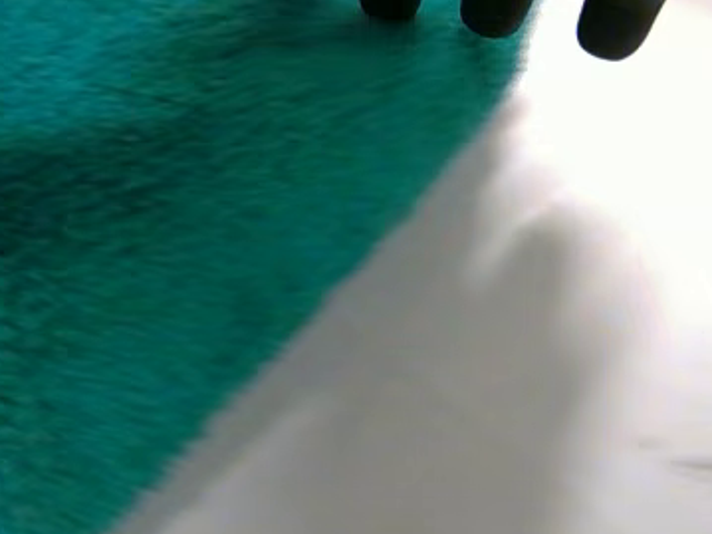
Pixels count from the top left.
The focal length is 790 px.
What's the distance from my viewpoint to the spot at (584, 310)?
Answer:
0.186m
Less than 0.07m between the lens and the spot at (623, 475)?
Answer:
No
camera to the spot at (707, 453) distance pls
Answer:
0.158m
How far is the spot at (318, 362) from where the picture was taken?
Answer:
0.147m
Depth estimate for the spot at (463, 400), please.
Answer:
0.151m
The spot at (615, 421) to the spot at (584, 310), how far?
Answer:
0.034m
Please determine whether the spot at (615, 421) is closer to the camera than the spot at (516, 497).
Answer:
No
